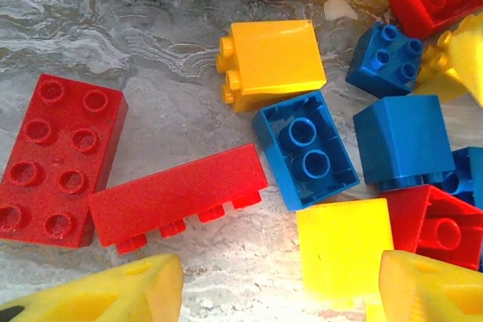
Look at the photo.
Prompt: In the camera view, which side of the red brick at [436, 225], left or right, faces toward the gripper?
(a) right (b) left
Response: b

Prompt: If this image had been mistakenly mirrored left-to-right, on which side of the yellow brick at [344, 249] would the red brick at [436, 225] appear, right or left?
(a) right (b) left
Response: b

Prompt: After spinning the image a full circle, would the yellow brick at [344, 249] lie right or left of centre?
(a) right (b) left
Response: a

